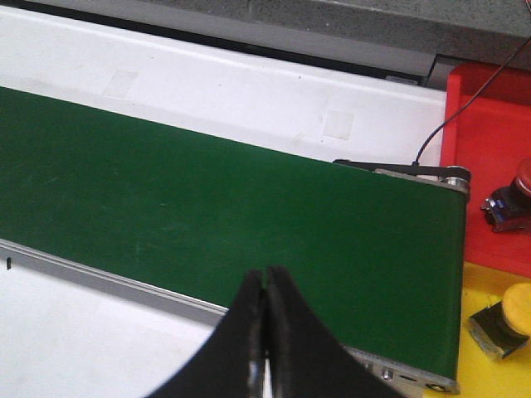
**Question:** To reach the yellow-capped button at (504, 320) from the image centre, should the gripper move away from or towards the image's left edge?
**Answer:** away from

**Question:** A point further along the ray from the yellow-capped button at (504, 320) past the long green conveyor belt at (208, 208) lies on which side of the long green conveyor belt at (208, 208), right or left?
**Answer:** left

**Question:** Of right or left, which half of the picture lacks the part of the red plastic tray at (486, 124)?
**Answer:** left

